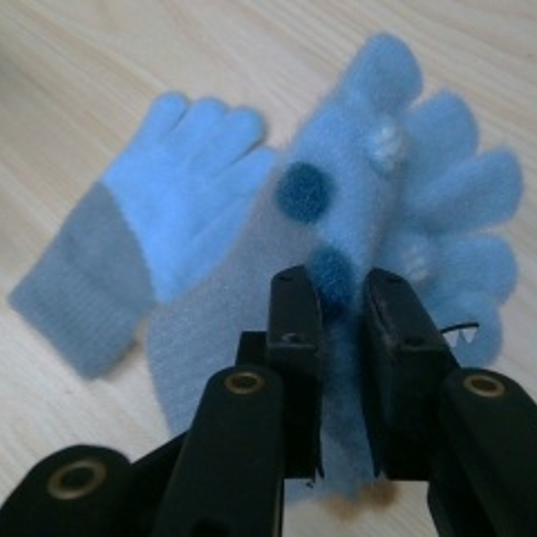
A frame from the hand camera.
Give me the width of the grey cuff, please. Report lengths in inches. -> About 2.1 inches.
